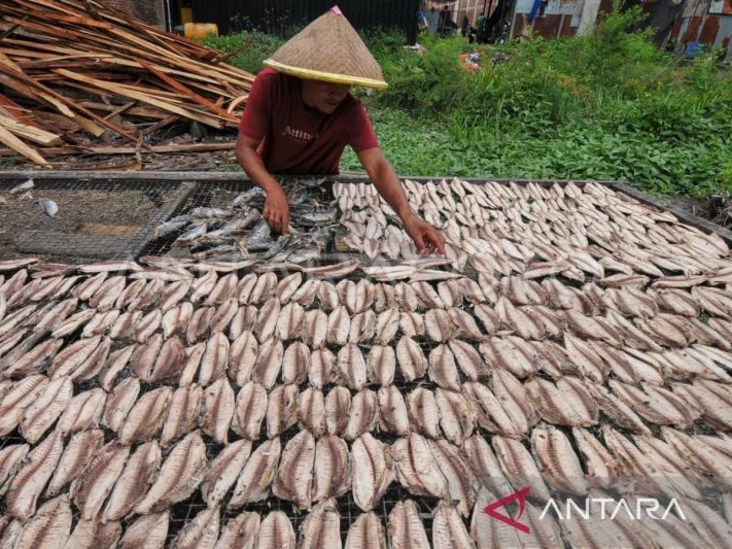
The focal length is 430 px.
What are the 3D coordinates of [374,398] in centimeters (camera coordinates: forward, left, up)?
(205, -4, -58)

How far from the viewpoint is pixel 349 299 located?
270cm

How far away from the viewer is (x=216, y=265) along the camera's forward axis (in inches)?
114

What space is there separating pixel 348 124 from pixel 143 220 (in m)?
2.06

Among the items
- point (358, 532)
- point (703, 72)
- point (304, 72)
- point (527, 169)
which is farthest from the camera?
point (703, 72)

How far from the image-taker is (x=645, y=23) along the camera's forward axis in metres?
18.9

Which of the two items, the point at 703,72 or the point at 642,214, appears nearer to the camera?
the point at 642,214

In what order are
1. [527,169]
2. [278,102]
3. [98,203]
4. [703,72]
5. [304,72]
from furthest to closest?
[703,72], [527,169], [98,203], [278,102], [304,72]

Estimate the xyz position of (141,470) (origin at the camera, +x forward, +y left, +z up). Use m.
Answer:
(1.65, 0.87, -0.76)

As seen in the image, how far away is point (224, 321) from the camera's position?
2461 millimetres

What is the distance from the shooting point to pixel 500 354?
234cm

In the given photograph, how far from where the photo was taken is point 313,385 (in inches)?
82.2

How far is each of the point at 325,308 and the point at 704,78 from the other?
12221mm

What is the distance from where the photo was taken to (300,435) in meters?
1.84

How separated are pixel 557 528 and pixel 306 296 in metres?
1.73

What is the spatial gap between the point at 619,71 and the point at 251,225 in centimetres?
1071

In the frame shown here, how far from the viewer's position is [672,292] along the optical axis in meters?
2.96

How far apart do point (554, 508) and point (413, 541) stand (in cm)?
55

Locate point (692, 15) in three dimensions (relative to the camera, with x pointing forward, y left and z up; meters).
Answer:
(20.25, -14.91, 11.82)

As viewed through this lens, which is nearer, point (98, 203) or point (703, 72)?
point (98, 203)

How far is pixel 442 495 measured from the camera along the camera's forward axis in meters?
1.66

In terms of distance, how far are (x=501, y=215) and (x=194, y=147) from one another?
5.18 metres

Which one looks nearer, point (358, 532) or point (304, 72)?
point (358, 532)
